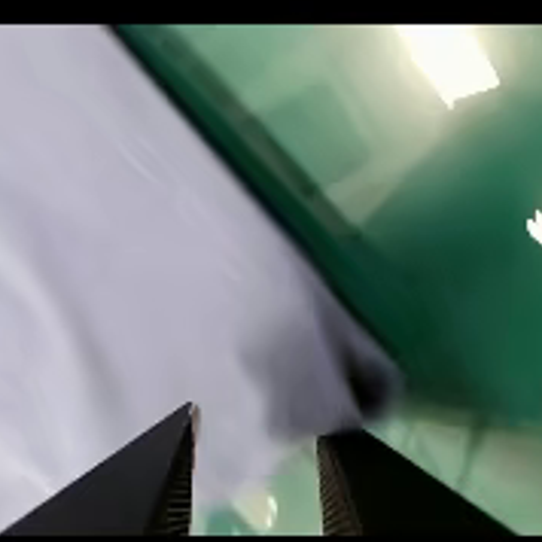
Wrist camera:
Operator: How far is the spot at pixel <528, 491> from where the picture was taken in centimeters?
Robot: 16.1 cm
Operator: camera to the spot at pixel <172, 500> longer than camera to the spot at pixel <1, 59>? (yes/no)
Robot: no
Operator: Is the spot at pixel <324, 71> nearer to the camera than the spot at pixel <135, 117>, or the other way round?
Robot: the spot at pixel <324, 71>
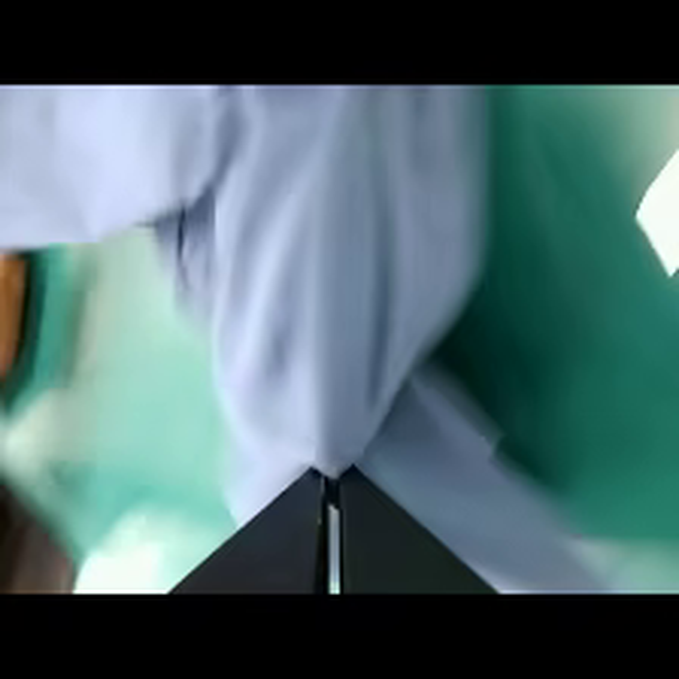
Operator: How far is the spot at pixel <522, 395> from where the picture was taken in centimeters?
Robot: 27.5 cm
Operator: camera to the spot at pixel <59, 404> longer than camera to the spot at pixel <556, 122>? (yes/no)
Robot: yes
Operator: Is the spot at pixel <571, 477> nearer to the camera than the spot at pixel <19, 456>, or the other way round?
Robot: the spot at pixel <571, 477>
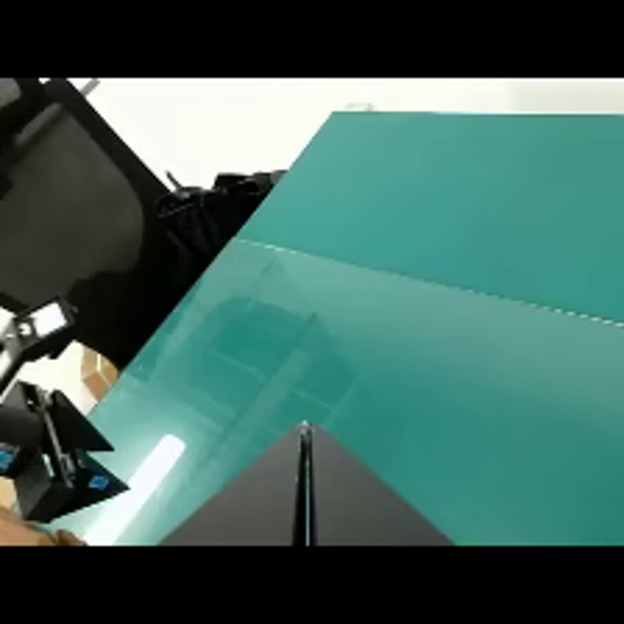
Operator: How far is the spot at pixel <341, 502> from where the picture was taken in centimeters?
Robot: 12.0 cm
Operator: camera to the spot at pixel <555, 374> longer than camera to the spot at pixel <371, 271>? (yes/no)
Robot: no
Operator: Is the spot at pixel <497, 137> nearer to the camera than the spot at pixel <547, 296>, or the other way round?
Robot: the spot at pixel <547, 296>
